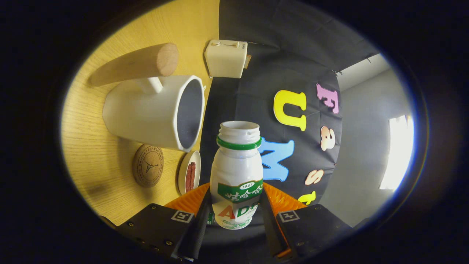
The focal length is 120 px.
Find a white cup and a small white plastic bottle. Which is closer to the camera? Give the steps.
White cup: at (154, 105), depth ≈ 6.5 cm
Small white plastic bottle: at (236, 166), depth ≈ 9.6 cm
Comparison: 6.5 < 9.6
Closer: white cup
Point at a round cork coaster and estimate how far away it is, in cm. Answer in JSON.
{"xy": [147, 164], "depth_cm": 14.9}
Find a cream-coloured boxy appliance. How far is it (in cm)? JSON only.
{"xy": [225, 51], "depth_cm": 32.7}
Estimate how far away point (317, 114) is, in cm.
87.7
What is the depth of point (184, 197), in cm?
9.6
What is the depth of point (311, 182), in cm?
87.0
